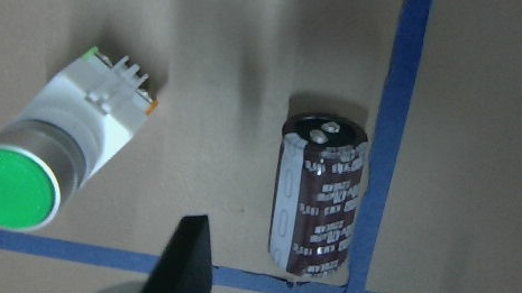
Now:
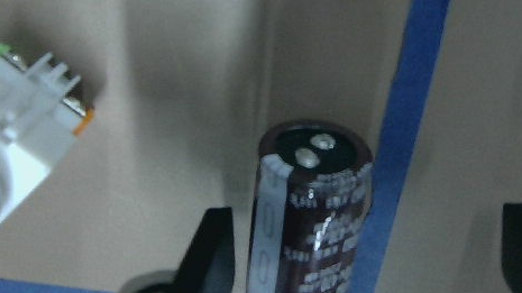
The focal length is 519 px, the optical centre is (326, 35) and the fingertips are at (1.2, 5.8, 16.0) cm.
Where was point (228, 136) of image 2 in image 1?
[257, 124]
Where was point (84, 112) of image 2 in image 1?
[151, 100]
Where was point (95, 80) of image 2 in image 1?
[159, 78]
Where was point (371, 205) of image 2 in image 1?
[368, 183]
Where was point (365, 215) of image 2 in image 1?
[363, 189]
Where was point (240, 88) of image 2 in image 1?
[268, 87]
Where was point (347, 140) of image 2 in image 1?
[349, 127]
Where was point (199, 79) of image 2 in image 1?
[237, 80]
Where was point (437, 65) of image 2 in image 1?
[419, 72]
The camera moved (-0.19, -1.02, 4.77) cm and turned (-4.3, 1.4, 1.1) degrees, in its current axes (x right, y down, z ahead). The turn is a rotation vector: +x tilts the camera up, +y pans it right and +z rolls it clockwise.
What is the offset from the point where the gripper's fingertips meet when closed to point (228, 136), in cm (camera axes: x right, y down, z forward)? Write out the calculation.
In image 1: (257, 124)
Lens distortion: small
Corrected for the turn = (257, 124) rotated by (4.3, -1.4, -1.1) degrees = (246, 86)
Disparity in y = 86 - 136 = -50 px
Pixels from centre = 86 - 35 = 51 px
Depth = (focal length * move down - pixels from centre * move ahead) / disparity = (519 * (-1.02) - 51 * 4.77) / (-50) = (-529.38 - 243.27) / (-50) = -772.65 / (-50) = 15.5 cm
Right of the camera = (x - centre x) * depth / focal length = (228 - 326) * 15.5 / 519 = -2.9 cm
Down from the camera = (y - centre y) * depth / focal length = (136 - 35) * 15.5 / 519 = 3.0 cm
From the fingertips = (right, down, depth) - fingertips = (-2.9, 3.0, 15.5) - (1.2, 5.8, 16.0) = (-4.1, -2.8, -0.5) cm
Would closing now pinch that exact spot? no
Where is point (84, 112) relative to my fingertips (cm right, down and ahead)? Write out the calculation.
In image 1: (151, 100)
Lens distortion: small
Corrected for the turn = (151, 100) rotated by (4.3, -1.4, -1.1) degrees = (139, 65)
Disparity in x = 139 - 84 = 55 px
Pixels from centre = 139 - 326 = -187 px
Depth = (focal length * move right - pixels from centre * move ahead) / disparity = (519 * (-0.19) - (-187) * 4.77) / 55 = (-98.61 - (-891.99)) / 55 = 793.38 / 55 = 14.4 cm
Right of the camera = (x - centre x) * depth / focal length = (84 - 326) * 14.4 / 519 = -6.7 cm
Down from the camera = (y - centre y) * depth / focal length = (112 - 35) * 14.4 / 519 = 2.1 cm
From the fingertips = (right, down, depth) - fingertips = (-6.7, 2.1, 14.4) - (1.2, 5.8, 16.0) = (-7.9, -3.7, -1.6) cm
Would closing now pinch that exact spot? no
